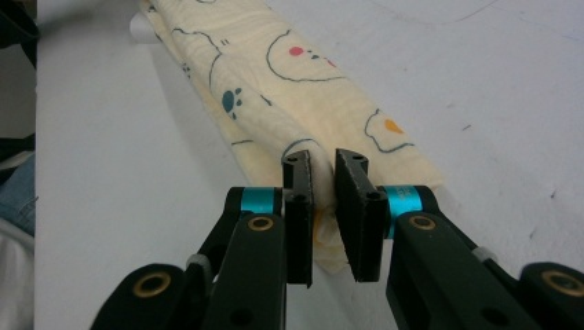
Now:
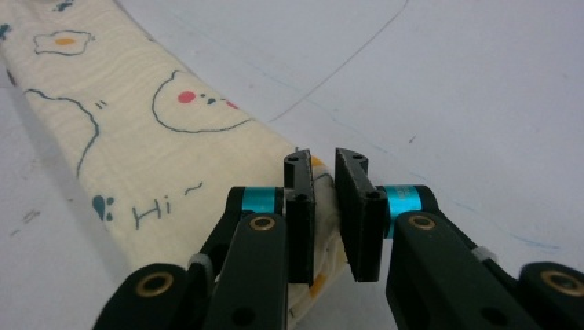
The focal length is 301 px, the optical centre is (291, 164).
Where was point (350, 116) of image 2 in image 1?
[538, 13]
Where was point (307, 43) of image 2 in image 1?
out of view
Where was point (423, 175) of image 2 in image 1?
out of view
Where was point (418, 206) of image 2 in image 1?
on the gripper
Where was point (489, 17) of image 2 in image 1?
out of view
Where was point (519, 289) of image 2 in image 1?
on the gripper
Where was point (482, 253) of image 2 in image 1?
on the gripper
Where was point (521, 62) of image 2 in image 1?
out of view
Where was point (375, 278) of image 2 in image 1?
on the gripper
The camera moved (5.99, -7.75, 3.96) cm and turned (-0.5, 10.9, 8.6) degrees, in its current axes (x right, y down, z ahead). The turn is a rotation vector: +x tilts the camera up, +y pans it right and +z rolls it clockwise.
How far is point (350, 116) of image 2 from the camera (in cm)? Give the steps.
Same point in image 1: (538, 13)
Lens distortion: small
Corrected for the turn = (538, 13) rotated by (0.5, -10.9, -8.6) degrees = (434, 0)
Disparity in y = 0 - 116 = -116 px
Pixels from centre = 0 - 164 = -164 px
Depth = (focal length · move down - pixels from centre · move ahead) / disparity = (301 · (-7.75) - (-164) · 3.96) / (-116) = (-2332.75 - (-649.44)) / (-116) = -1683.31 / (-116) = 14.5 cm
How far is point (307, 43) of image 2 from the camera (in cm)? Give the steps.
Same point in image 1: out of view, so can't triangulate
Estimated depth ≈ 17.3 cm
